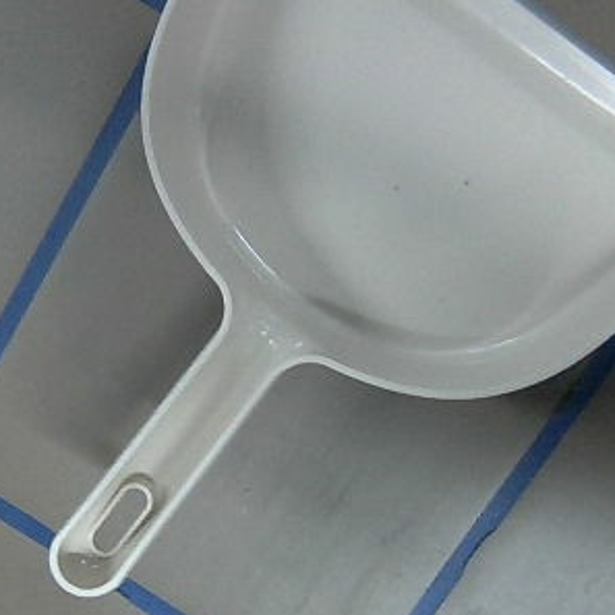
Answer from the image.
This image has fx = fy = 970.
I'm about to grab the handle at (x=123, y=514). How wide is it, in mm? 30 millimeters
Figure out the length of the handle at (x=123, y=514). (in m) 0.132 meters
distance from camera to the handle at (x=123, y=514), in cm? 38.4 centimeters
